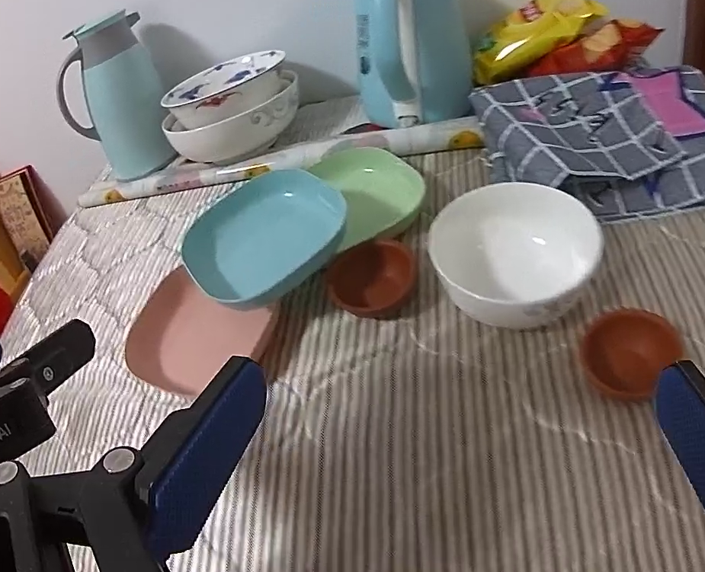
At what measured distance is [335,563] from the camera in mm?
254

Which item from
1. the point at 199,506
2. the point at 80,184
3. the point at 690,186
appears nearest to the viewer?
the point at 199,506

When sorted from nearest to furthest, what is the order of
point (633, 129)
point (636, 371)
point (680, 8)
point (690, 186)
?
point (636, 371)
point (690, 186)
point (633, 129)
point (680, 8)

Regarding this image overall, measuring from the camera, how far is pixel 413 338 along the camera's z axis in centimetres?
35.0

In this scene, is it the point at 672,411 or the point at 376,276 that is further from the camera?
the point at 376,276

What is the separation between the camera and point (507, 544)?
0.767 ft

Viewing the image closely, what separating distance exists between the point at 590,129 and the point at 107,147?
642mm

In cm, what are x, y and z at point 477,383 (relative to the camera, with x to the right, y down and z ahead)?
(8.3, 6.8, 30.8)

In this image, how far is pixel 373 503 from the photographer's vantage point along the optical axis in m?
0.274

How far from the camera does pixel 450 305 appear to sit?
359 millimetres

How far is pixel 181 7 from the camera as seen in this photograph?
0.581 m

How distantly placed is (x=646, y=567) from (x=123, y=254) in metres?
0.587

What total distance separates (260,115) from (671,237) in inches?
17.86

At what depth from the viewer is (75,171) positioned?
2.708 feet

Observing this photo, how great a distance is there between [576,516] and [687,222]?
0.925 ft

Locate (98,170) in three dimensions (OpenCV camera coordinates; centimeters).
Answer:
(-51.5, -20.4, 81.4)

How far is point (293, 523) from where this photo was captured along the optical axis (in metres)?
0.279

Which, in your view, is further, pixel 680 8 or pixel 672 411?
pixel 680 8

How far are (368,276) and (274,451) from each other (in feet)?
0.522

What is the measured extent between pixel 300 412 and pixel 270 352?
0.064 m

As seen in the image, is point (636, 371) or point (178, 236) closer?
point (636, 371)

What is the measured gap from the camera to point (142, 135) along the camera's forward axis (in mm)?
605

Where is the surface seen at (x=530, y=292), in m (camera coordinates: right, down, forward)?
(0.131, 0.007, 0.330)
